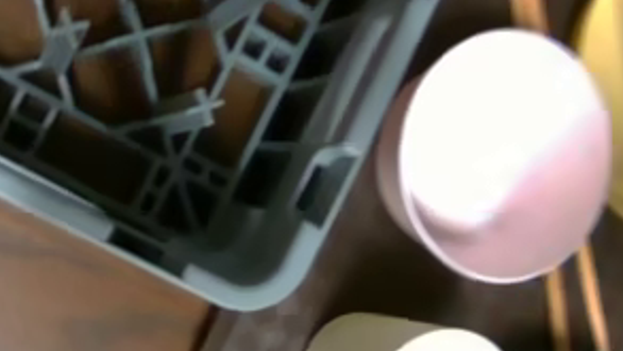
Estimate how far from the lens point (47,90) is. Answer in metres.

about 0.29m

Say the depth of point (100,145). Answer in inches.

about 12in

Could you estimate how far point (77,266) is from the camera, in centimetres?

about 31cm

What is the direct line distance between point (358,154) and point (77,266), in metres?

about 0.14m

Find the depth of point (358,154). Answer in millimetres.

about 255mm

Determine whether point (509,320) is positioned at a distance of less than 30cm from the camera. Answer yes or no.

no

